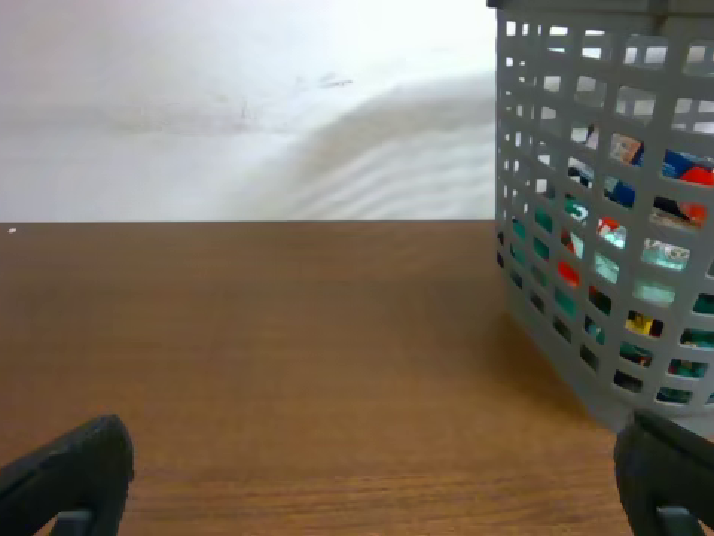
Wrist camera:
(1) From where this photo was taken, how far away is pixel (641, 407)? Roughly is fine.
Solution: Approximately 0.29 meters.
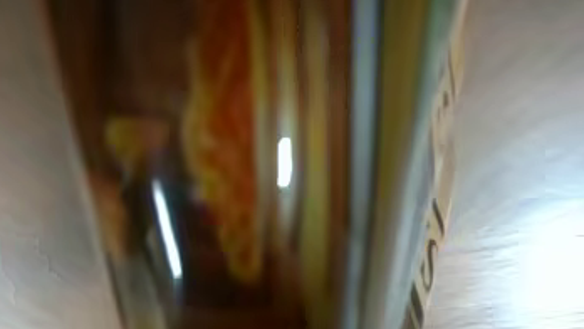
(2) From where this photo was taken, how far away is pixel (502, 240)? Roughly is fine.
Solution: Approximately 0.18 meters.
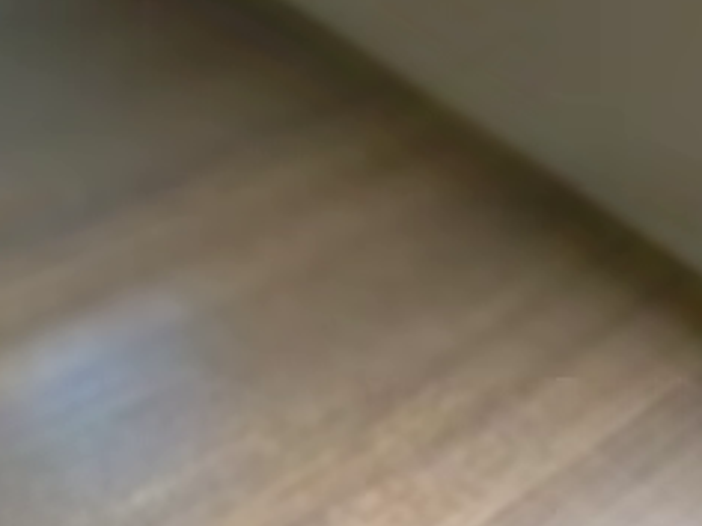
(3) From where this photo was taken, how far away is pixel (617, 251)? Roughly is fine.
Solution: Approximately 0.64 meters.
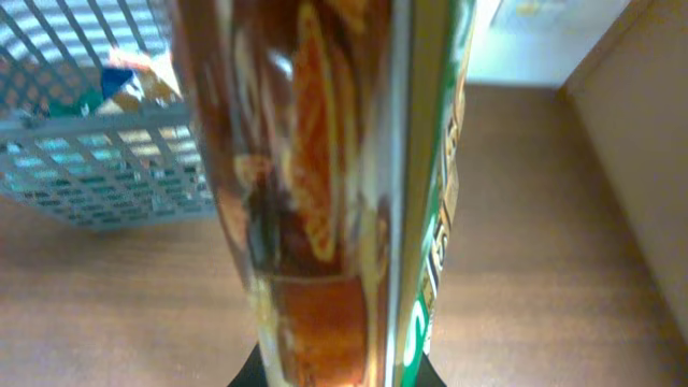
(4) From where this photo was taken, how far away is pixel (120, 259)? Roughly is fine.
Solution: Approximately 0.50 meters.
